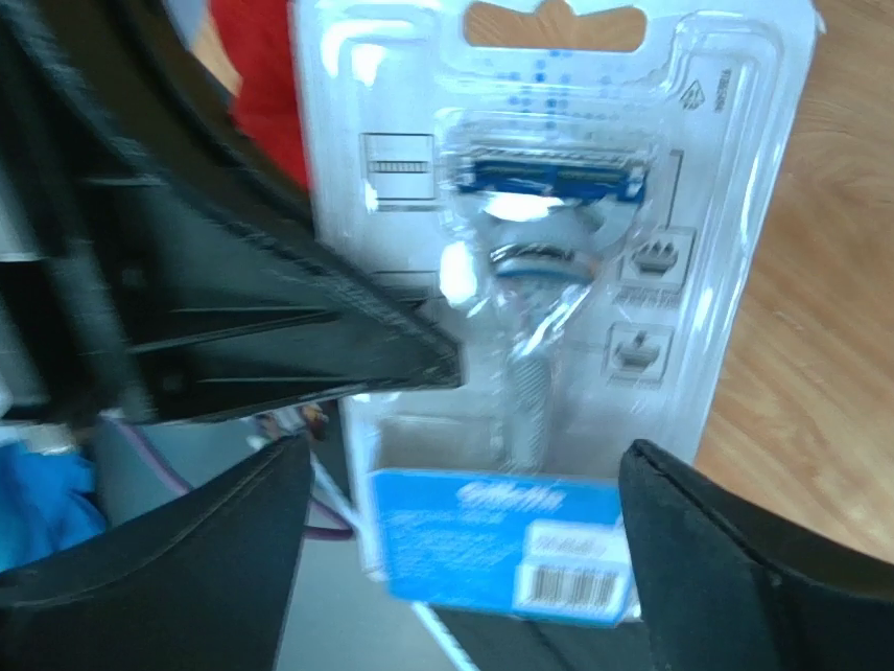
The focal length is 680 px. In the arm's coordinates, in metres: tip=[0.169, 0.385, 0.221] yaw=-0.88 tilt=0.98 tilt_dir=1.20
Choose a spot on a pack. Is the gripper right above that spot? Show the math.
Pack: at (542, 236)
Spot straight below the gripper: (534, 432)
Offset right in the image ~ 0.012 m
Offset up in the image ~ 0.047 m
Image right, in the arm's axes = (cos(yaw), sin(yaw)) = (cos(-0.88), sin(-0.88)) = (0.637, -0.771)
Image up, in the arm's axes = (-sin(yaw), cos(yaw)) = (0.771, 0.637)
Move = offset right * image right + offset up * image up = 0.012 * (0.637, -0.771) + 0.047 * (0.771, 0.637) = (0.044, 0.021) m
New position = tip + move = (0.169, 0.385) + (0.044, 0.021) = (0.213, 0.406) m
Distance to move = sqrt(0.044**2 + 0.021**2) = 0.049 m
Lined up (within 0.02 m)? 0.049 >= 0.02, so no
